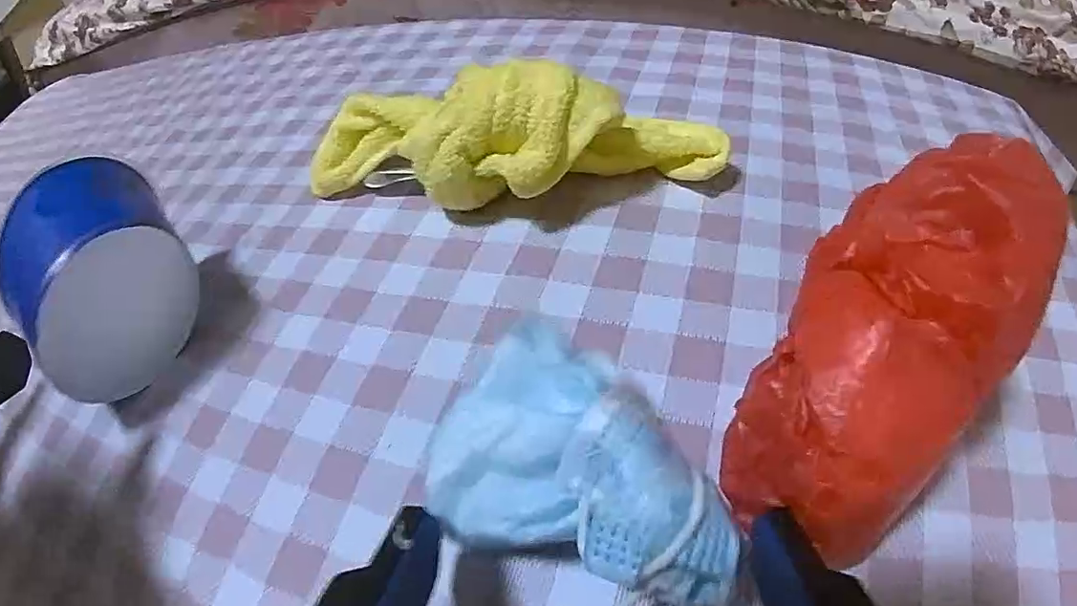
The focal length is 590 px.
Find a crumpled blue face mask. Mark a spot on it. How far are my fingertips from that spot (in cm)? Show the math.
Where the fingertips would meet: at (598, 525), depth: about 12.9 cm
Crumpled blue face mask: at (577, 471), depth: about 10.7 cm
Forward = object depth - fingertip depth = 10.7 - 12.9 = -2.2 cm
Right of the fingertips: about -0.4 cm
Down from the fingertips: about -1.7 cm
Straight-line distance = sqrt(forward^2 + right^2 + down^2) = sqrt((-2.2)^2 + (-0.4)^2 + (-1.7)^2) = 2.8 cm
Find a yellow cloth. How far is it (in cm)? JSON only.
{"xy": [510, 137], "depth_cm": 18.2}
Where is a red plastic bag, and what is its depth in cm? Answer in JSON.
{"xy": [902, 357], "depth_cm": 9.6}
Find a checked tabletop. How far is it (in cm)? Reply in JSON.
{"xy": [396, 299], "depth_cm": 18.8}
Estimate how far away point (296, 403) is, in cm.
16.5
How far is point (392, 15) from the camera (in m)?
0.39
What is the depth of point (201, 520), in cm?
14.1
